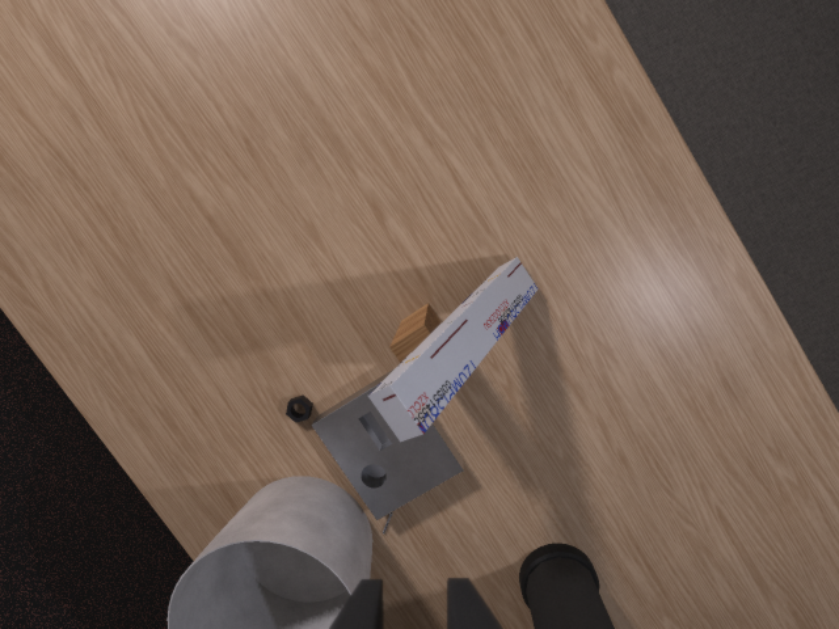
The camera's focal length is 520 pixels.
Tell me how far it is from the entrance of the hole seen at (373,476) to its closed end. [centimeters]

2.5cm

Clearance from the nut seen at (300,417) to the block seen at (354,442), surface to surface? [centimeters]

0.8cm

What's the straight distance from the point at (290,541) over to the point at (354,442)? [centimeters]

12.7cm

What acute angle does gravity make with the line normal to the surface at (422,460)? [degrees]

0°

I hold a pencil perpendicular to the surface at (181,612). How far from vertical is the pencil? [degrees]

87°

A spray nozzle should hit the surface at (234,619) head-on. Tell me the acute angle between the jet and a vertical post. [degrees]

86°

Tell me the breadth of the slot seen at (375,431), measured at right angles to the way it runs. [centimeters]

1.6cm

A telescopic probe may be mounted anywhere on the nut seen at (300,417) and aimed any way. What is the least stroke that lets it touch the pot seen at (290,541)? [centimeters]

6.9cm

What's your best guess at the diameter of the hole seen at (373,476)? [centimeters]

2.8cm

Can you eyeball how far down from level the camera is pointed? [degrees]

80°

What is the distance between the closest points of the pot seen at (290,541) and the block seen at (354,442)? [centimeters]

1.7cm

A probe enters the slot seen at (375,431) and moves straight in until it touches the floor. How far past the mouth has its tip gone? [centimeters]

1.8cm

